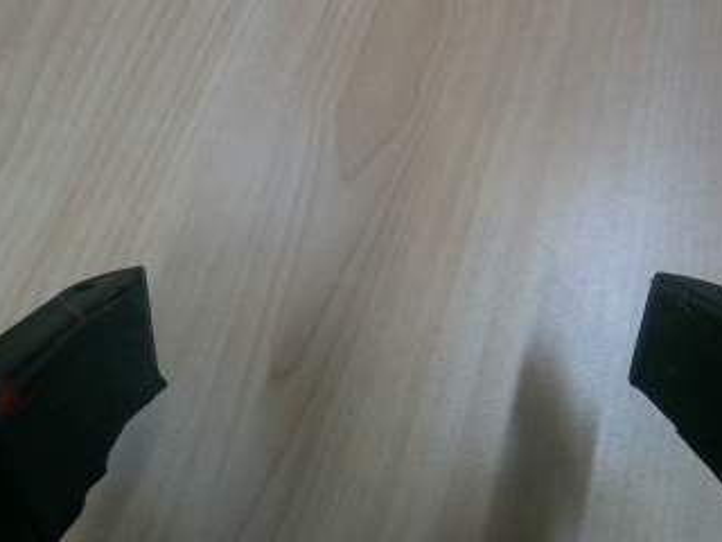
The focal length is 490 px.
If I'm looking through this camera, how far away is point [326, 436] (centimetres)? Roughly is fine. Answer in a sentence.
The camera sees point [326, 436] at a depth of 12 cm.
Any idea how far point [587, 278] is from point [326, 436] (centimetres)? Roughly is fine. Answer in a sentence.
distance from point [587, 278] to point [326, 436] is roughly 8 cm
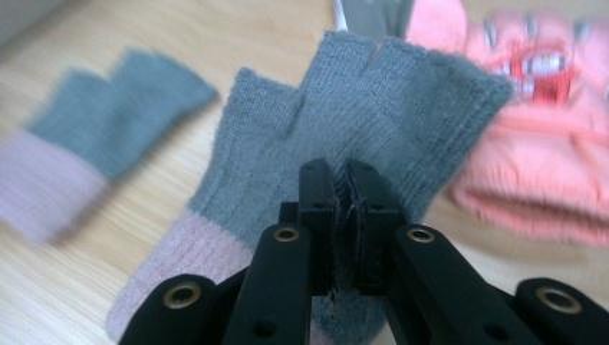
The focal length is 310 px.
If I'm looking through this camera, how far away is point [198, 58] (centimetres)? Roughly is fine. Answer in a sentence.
The camera sees point [198, 58] at a depth of 27 cm.
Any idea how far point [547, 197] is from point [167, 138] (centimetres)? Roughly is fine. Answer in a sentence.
distance from point [547, 197] to point [167, 138] is roughly 24 cm
